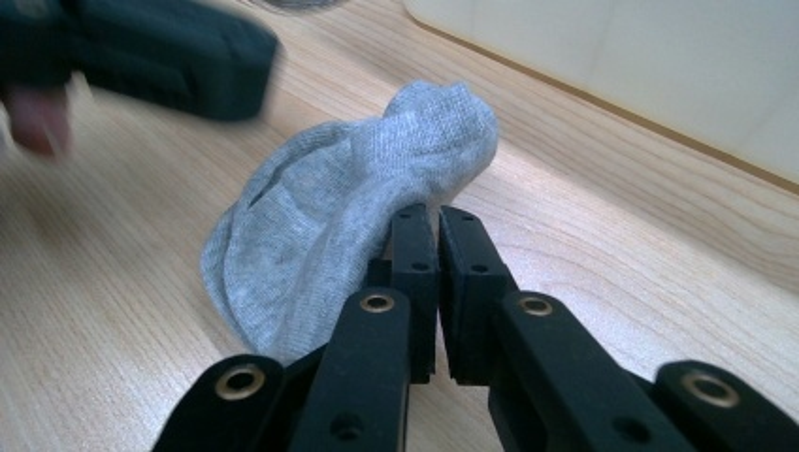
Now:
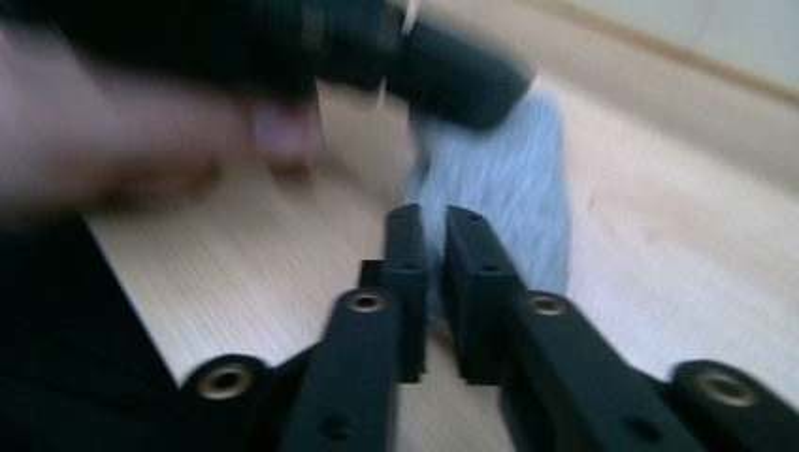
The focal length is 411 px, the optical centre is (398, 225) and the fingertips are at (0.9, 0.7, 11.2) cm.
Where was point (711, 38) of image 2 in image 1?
[602, 77]
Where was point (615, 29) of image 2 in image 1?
[516, 61]
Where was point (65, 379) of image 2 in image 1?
out of view
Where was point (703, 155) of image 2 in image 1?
[600, 193]
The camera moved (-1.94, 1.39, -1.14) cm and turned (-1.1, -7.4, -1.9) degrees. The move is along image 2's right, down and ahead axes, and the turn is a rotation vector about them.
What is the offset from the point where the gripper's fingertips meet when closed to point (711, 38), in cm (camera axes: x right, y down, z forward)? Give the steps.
Match in image 1: (602, 77)
Lens distortion: small
Without the rotation = (602, 77) rotated by (1.1, 7.4, 1.9) degrees = (681, 64)
Shift in x = 681 − 711 = -30 px
Pixels from centre = 681 − 398 = 283 px
Depth = (focal length × move right − pixels from centre × move ahead) ÷ shift = (411 × (-1.94) − 283 × (-1.14)) ÷ (-30) = (-797.34 − (-322.62)) ÷ (-30) = -474.72 ÷ (-30) = 15.8 cm
Right of the camera = (x − centre x) × depth ÷ focal length = (711 − 398) × 15.8 ÷ 411 = 12.0 cm
Down from the camera = (y − centre y) × depth ÷ focal length = (38 − 225) × 15.8 ÷ 411 = -7.2 cm
From the fingertips = (right, down, depth) − fingertips = (12.0, -7.2, 15.8) − (0.9, 0.7, 11.2) = (11.1, -7.9, 4.6) cm
Between the fingers? no
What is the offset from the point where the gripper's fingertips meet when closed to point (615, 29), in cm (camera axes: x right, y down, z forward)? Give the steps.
Match in image 1: (516, 61)
Lens distortion: small
Without the rotation = (516, 61) rotated by (1.1, 7.4, 1.9) degrees = (583, 49)
Shift in x = 583 − 615 = -32 px
Pixels from centre = 583 − 398 = 185 px
Depth = (focal length × move right − pixels from centre × move ahead) ÷ shift = (411 × (-1.94) − 185 × (-1.14)) ÷ (-32) = (-797.34 − (-210.9)) ÷ (-32) = -586.44 ÷ (-32) = 18.3 cm
Right of the camera ≈ 9.7 cm
Down from the camera ≈ -8.9 cm
From the fingertips = (right, down, depth) − fingertips = (9.7, -8.9, 18.3) − (0.9, 0.7, 11.2) = (8.8, -9.6, 7.1) cm
Between the fingers? no
